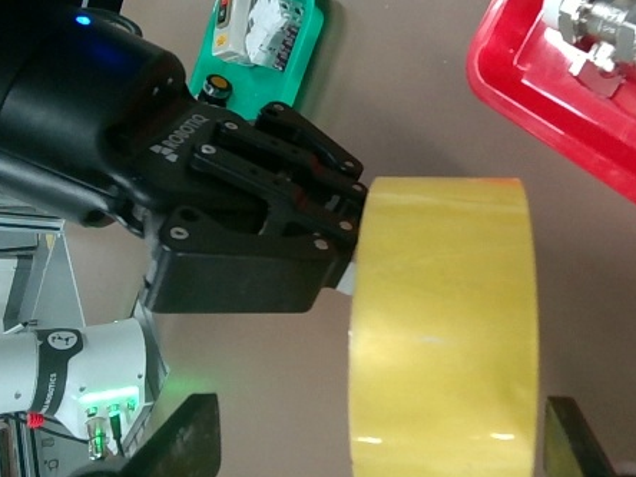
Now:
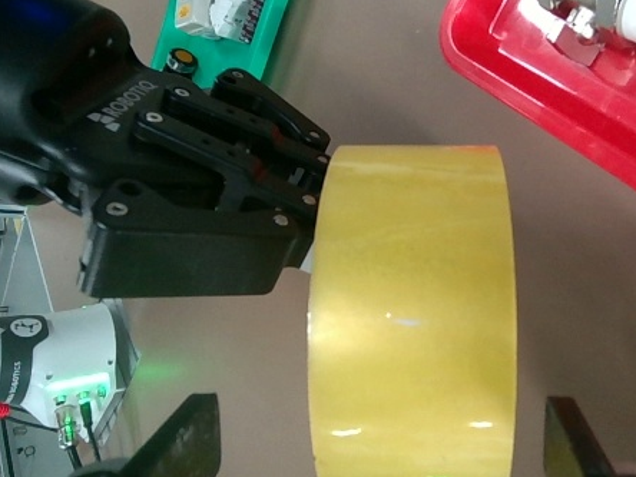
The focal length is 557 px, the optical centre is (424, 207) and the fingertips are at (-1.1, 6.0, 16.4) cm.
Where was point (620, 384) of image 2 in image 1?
out of view
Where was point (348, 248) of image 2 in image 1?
[386, 272]
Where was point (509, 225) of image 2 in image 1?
[531, 252]
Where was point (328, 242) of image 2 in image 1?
[368, 266]
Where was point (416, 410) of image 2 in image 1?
[444, 421]
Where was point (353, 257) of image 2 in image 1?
[390, 280]
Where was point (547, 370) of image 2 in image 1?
[567, 386]
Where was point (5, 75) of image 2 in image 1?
[83, 113]
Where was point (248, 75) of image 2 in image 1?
[287, 107]
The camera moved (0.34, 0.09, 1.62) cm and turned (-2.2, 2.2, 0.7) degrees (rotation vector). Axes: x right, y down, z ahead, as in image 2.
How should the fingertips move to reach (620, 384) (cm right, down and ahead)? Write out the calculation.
Match in image 1: out of view, so can't triangulate
Depth by eye ≈ 32.3 cm
Right of the camera ≈ 11.5 cm
Down from the camera ≈ 10.4 cm
From the fingertips = (right, down, depth) − fingertips = (11.5, 10.4, 32.3) − (-1.1, 6.0, 16.4) = (12.6, 4.4, 15.9) cm
If I closed now, would that point be between the fingertips? no
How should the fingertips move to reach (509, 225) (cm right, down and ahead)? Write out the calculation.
Match in image 1: (531, 252)
Lens distortion: small
With the camera's turn undone = (531, 252) rotated by (2.2, -2.2, -0.7) degrees = (509, 229)
Parallax in y = 229 − 225 = 4 px, too small to triangulate
Depth by eye ≈ 15.2 cm
Right of the camera = (x − centre x) × depth ÷ focal length = (509 − 424) × 15.2 ÷ 557 = 2.3 cm
Down from the camera = (y − centre y) × depth ÷ focal length = (225 − 207) × 15.2 ÷ 557 = 0.5 cm
From the fingertips = (right, down, depth) − fingertips = (2.3, 0.5, 15.2) − (-1.1, 6.0, 16.4) = (3.4, -5.5, -1.2) cm
If I closed now, would that point be between the fingertips? no
